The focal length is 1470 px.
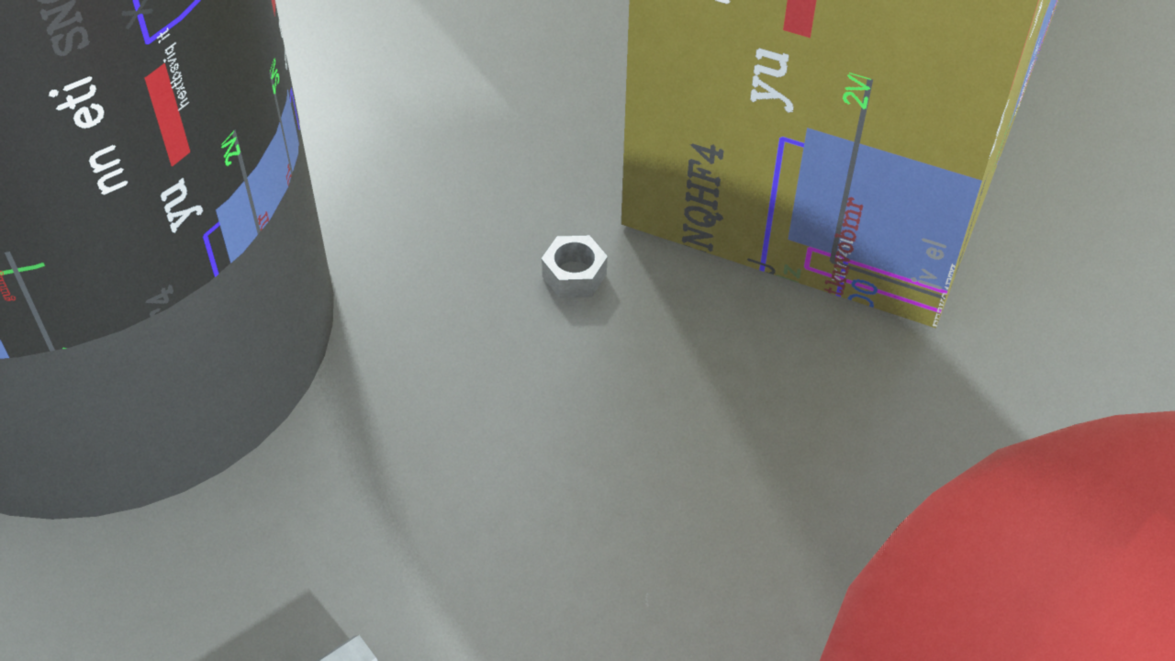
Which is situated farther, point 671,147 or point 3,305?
point 671,147

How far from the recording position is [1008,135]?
10.75 inches

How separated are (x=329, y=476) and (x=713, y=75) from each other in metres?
0.085

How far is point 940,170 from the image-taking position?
219 millimetres

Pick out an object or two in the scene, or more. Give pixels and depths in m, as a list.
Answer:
- nut [574, 252]: 0.253 m

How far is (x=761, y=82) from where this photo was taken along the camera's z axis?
22.1cm

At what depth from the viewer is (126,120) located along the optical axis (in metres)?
0.171

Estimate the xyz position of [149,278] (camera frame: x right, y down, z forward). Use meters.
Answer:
(-0.057, -0.007, 0.190)

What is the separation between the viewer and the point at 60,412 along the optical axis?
7.93 inches

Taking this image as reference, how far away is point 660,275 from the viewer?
25.2 centimetres

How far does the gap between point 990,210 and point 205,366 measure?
0.459 feet

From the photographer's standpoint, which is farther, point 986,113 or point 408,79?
point 408,79

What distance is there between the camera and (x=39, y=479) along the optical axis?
0.699 feet

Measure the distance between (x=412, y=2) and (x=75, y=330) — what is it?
0.130m

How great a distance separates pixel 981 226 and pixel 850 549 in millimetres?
72

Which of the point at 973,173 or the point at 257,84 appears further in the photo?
the point at 973,173

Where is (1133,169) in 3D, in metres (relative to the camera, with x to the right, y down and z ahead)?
(0.100, -0.030, 0.269)

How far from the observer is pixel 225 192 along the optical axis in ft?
0.631
